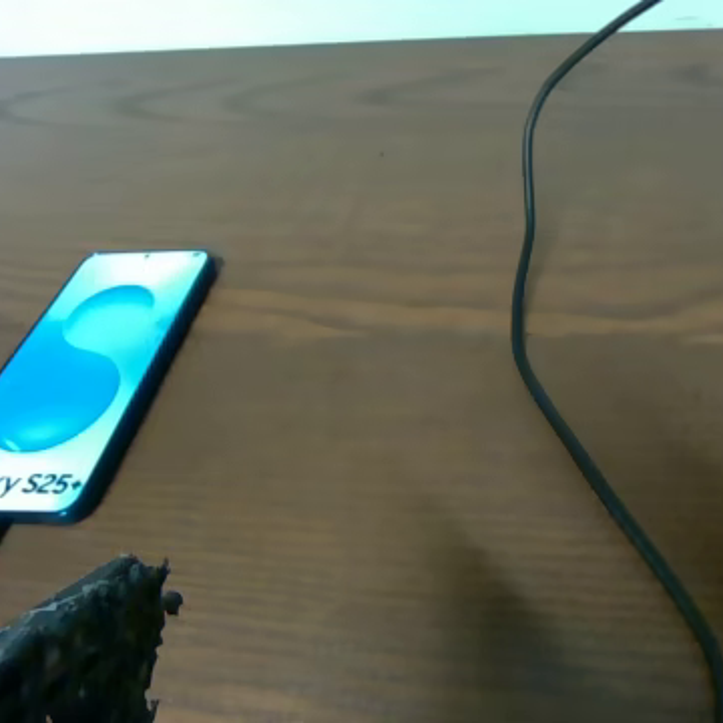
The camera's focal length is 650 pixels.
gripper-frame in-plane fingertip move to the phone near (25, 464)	0.172 metres left and 0.073 metres down
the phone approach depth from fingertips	0.142 metres
